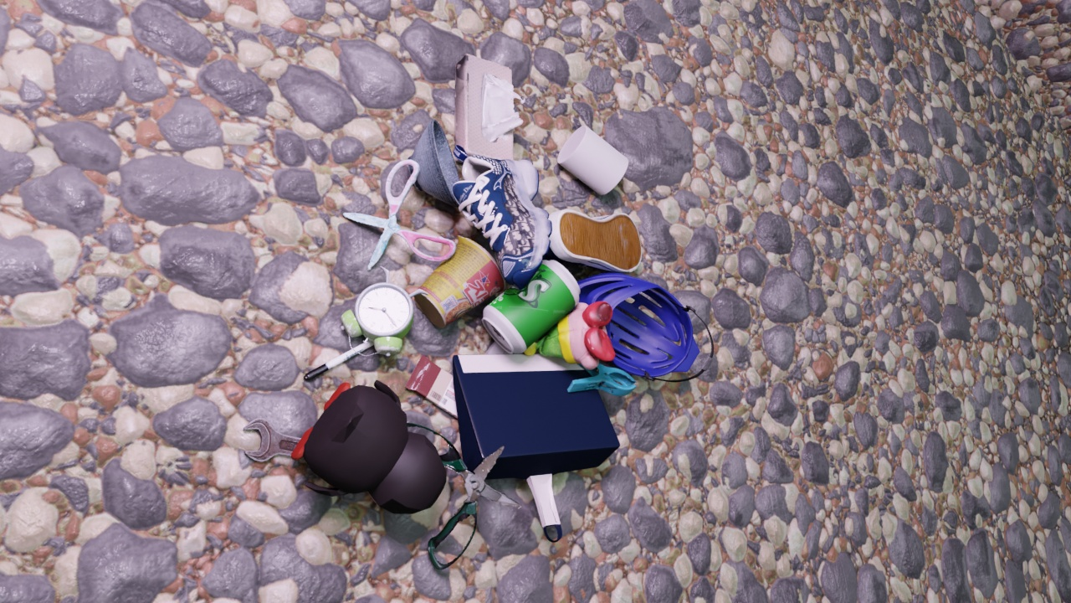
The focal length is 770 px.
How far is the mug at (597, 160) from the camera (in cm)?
134.4
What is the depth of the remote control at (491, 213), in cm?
124.6
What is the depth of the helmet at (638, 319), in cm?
121.8
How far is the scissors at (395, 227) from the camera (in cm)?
111.1
